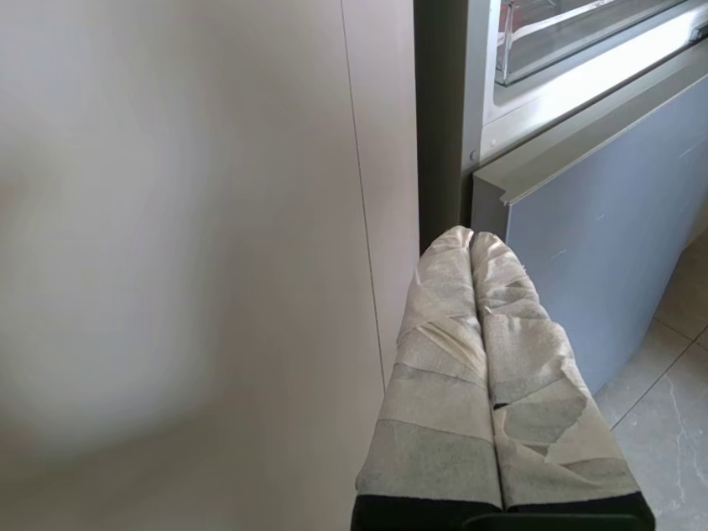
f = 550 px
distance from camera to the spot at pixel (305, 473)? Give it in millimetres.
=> Roughly 684 millimetres.
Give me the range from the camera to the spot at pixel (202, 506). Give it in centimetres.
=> Depth: 58.2 centimetres.
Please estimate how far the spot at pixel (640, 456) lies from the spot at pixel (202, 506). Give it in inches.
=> Estimated: 35.8 inches.
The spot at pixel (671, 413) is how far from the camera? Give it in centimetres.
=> Close to 113.5 centimetres.
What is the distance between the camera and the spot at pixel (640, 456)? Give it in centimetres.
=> Estimated at 107.2 centimetres.
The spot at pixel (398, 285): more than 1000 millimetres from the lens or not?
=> no
